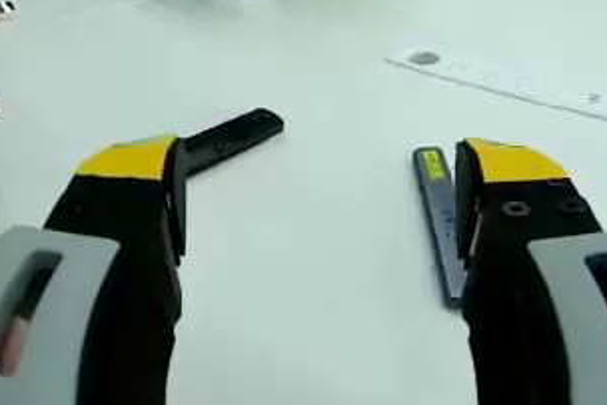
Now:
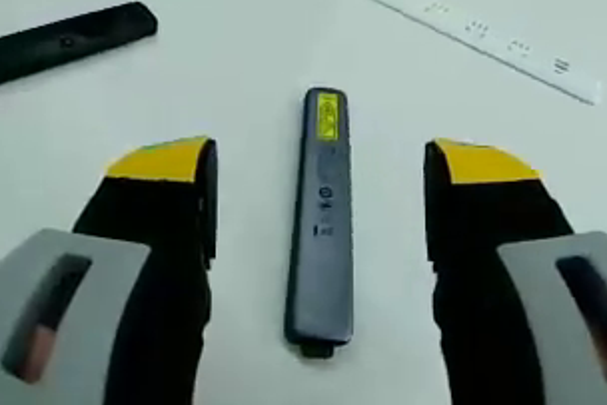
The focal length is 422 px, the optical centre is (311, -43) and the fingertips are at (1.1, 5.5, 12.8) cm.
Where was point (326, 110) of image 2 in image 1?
[431, 161]
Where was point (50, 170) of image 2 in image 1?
[239, 255]
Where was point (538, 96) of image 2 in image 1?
[580, 127]
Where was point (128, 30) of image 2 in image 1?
[262, 132]
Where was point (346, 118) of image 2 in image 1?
[445, 163]
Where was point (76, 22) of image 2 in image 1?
[219, 131]
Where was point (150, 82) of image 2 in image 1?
[293, 168]
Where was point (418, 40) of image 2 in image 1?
[481, 102]
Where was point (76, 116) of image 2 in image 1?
[244, 206]
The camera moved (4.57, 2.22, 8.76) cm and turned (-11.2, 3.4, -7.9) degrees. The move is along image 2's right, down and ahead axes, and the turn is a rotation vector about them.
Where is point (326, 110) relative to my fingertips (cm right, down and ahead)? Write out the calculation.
Same point in image 1: (431, 161)
Lens distortion: too large to triangulate
Depth ≈ 21.7 cm
Right of the camera ≈ 0.8 cm
Down from the camera ≈ 8.3 cm
From the fingertips = (right, down, depth) - fingertips = (0.8, 8.3, 21.7) - (1.1, 5.5, 12.8) = (-0.3, 2.8, 8.9) cm
If I closed now, would that point be between the fingertips? no
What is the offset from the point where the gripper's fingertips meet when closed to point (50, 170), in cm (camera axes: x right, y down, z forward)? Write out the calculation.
Same point in image 1: (239, 255)
Lens distortion: too large to triangulate
Depth ≈ 15.3 cm
Right of the camera ≈ -12.4 cm
Down from the camera ≈ 10.1 cm
From the fingertips = (right, down, depth) - fingertips = (-12.4, 10.1, 15.3) - (1.1, 5.5, 12.8) = (-13.5, 4.6, 2.5) cm
If I closed now, would that point be between the fingertips? no
